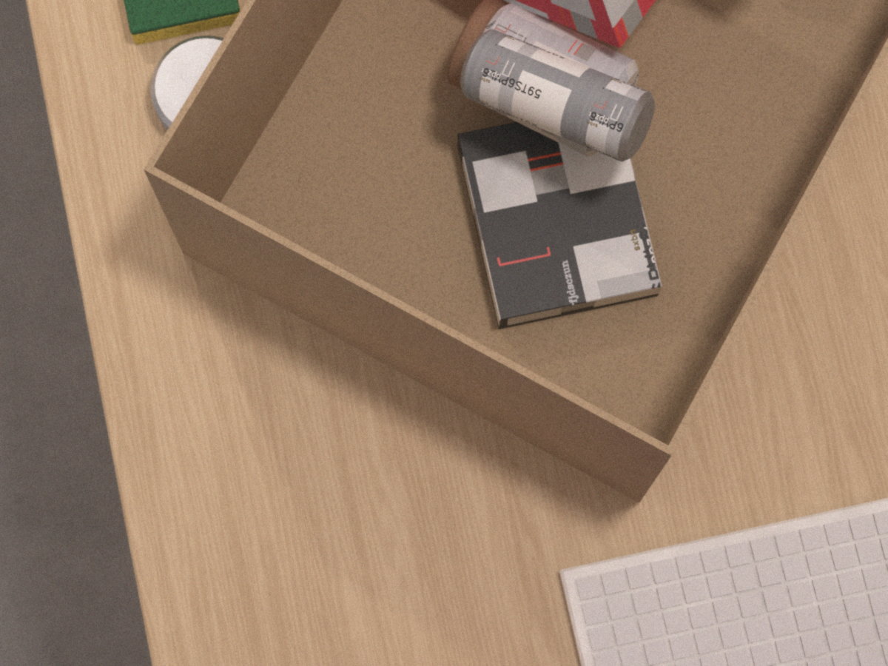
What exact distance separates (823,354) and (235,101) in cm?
48.7

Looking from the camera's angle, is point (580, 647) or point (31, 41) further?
point (31, 41)

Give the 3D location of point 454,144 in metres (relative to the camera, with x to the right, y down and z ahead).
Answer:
(0.008, -0.148, 1.610)

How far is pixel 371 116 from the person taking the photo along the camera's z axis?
1615mm

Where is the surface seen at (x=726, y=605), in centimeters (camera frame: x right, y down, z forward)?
(20.8, 20.1, 151.8)

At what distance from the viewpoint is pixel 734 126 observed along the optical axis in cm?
161.4

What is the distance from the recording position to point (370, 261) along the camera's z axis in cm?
158.9

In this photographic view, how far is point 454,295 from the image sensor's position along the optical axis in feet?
5.195

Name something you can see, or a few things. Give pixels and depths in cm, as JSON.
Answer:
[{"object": "box", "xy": [554, 226], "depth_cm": 156.2}]

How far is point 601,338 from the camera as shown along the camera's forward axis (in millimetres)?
1576

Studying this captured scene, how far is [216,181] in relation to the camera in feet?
5.104

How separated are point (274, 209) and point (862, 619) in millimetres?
543

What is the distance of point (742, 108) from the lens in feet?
5.307

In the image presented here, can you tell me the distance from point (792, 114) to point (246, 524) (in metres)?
0.532

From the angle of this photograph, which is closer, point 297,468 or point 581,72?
point 581,72

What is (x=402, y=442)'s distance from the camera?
1.561 metres

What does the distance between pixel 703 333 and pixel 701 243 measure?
2.80 inches

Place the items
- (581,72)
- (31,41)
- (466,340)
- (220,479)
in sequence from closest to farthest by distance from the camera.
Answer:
(466,340) < (581,72) < (220,479) < (31,41)
